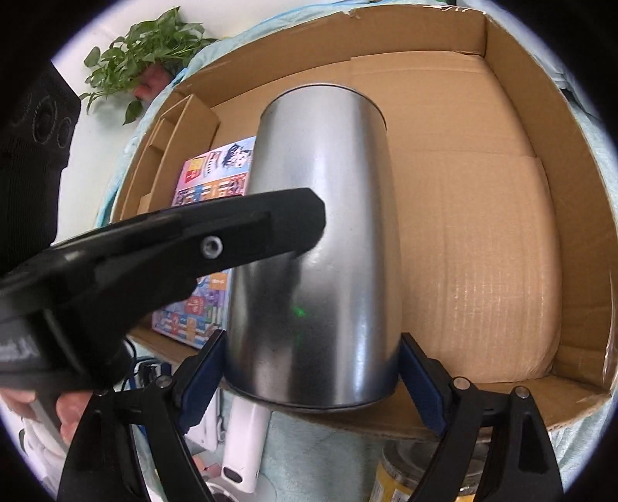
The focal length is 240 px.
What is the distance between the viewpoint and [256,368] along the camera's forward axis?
8.3 cm

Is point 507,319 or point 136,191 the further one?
point 136,191

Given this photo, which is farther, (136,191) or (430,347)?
(136,191)

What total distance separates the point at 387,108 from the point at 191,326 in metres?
0.274

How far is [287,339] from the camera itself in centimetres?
8.2

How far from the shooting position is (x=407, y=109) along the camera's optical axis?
7.27 inches

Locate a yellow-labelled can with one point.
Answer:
[402,475]

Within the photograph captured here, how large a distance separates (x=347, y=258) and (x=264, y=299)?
0.034 metres

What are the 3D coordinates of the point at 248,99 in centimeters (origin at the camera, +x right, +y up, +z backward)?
(-9.2, 25.6, -28.7)

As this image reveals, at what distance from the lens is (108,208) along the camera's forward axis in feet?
1.214

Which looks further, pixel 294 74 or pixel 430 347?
pixel 294 74

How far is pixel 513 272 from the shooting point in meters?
0.125

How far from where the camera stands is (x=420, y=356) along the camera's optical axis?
0.089m

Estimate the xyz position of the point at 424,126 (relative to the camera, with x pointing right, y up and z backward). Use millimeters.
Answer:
(108, 132, -174)

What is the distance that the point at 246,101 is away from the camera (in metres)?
0.287

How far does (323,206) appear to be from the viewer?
0.087 meters

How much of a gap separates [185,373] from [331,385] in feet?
0.183

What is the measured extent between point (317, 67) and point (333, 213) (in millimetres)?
317
